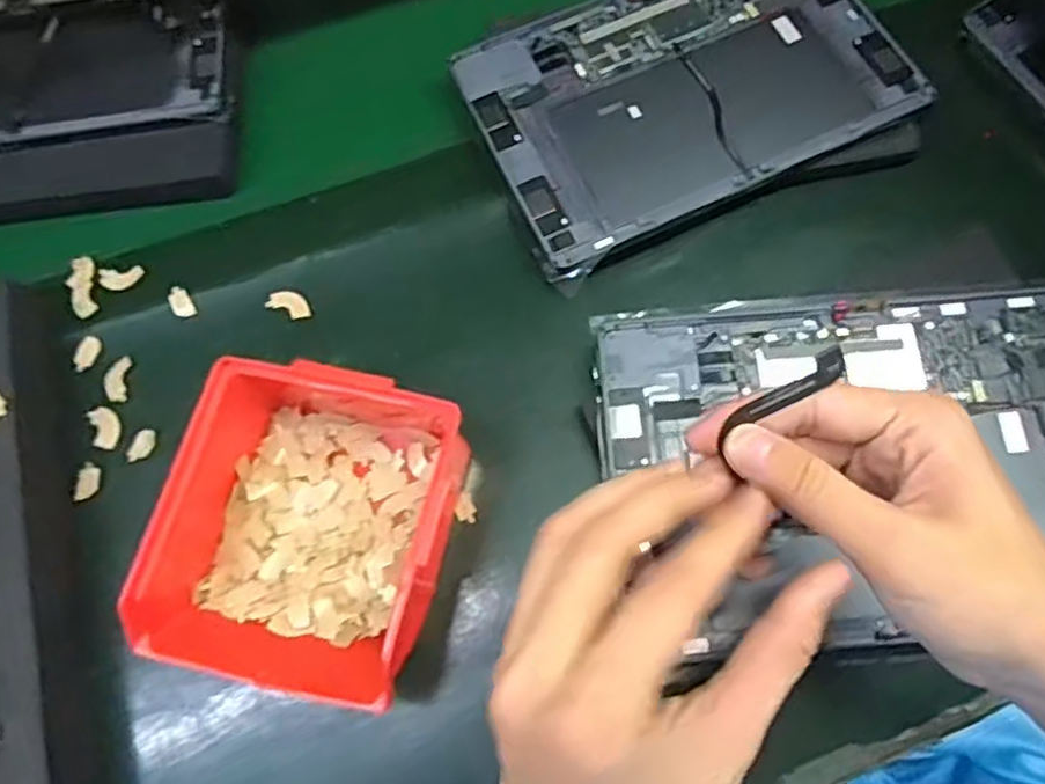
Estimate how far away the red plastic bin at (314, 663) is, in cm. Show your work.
Opposite edges: (346, 368), (258, 689)
Real span ≈ 15.9 cm
Apparent span = √((346 − 258)² + (689 − 368)²) = 333 px
Focal length ≈ 780 px
Depth = focal length × real span / apparent span = 780 × 15.9 / 333 = 37.2 cm
